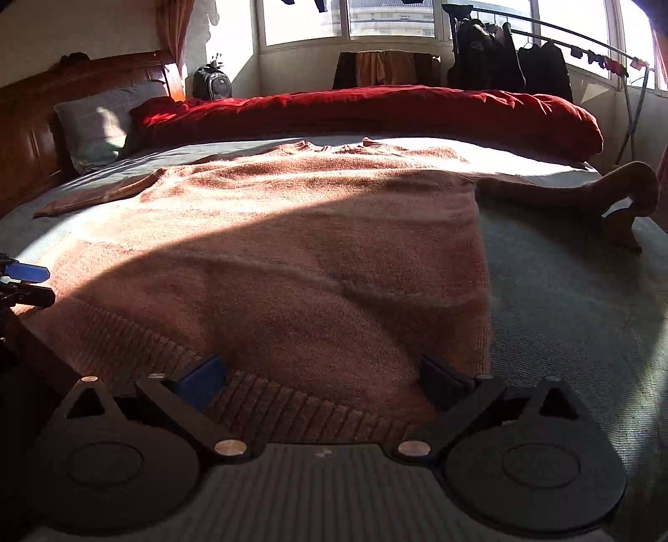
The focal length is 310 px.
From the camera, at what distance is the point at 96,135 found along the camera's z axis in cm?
92.6

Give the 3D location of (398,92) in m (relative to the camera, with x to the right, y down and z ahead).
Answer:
(0.212, -0.545, 0.732)

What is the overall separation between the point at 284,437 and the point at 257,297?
0.089 m

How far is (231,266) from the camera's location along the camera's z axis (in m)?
0.217

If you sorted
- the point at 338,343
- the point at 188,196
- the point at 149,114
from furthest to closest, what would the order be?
the point at 149,114
the point at 188,196
the point at 338,343

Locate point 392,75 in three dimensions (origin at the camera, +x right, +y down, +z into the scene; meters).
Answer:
(0.407, -1.247, 1.493)

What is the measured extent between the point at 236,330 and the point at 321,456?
123 millimetres

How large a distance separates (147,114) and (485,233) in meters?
1.445

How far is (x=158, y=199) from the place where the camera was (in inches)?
14.70

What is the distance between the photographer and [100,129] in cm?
93.5

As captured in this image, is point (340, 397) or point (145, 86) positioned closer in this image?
point (340, 397)

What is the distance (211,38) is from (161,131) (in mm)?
1375

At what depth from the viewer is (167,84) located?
1340 mm

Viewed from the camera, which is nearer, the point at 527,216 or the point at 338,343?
the point at 338,343

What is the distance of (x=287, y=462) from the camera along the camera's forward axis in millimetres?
53

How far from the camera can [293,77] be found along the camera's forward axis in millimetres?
2237

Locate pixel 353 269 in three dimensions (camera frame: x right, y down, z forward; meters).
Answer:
(0.020, -0.011, 0.202)

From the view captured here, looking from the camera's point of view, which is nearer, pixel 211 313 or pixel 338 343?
pixel 338 343

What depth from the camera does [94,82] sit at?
92.1 cm

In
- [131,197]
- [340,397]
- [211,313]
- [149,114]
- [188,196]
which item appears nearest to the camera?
[340,397]

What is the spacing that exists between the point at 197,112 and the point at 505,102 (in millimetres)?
1062

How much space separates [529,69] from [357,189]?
176.6 centimetres

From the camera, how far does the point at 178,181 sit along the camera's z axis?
41.2 cm
